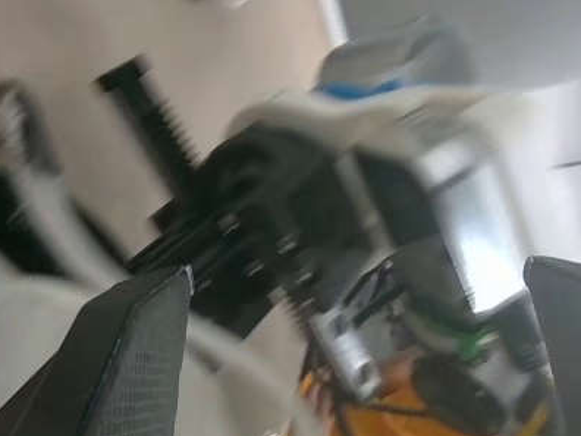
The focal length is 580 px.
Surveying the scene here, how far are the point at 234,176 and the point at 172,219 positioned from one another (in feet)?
0.075

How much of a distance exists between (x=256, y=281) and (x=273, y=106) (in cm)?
5.4

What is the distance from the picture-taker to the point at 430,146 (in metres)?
0.118

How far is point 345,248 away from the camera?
160 mm

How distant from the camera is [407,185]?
0.126 metres

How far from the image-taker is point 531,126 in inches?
4.73

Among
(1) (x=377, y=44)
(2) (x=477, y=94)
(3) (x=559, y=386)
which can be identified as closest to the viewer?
(3) (x=559, y=386)

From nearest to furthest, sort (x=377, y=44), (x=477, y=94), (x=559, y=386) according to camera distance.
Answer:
(x=559, y=386)
(x=477, y=94)
(x=377, y=44)

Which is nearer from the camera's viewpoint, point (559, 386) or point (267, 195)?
point (559, 386)

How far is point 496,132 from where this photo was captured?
119mm

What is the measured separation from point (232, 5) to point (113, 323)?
0.953 feet

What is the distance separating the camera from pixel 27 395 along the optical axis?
0.214 feet

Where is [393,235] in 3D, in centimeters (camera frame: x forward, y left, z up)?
(15.8, -2.8, -0.5)

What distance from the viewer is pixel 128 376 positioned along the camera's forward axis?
7.0 cm

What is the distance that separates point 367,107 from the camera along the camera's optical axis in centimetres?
15.4

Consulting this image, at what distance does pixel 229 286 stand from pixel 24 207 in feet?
0.186

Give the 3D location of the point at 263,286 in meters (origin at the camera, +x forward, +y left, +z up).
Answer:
(0.167, 0.008, -0.020)

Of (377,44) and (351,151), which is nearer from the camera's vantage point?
(351,151)

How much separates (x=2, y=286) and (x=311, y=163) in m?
0.080

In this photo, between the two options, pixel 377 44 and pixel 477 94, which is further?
pixel 377 44

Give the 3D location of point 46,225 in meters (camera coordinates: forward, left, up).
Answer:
(0.135, 0.057, -0.002)

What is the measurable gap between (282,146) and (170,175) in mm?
36

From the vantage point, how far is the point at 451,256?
0.120 m
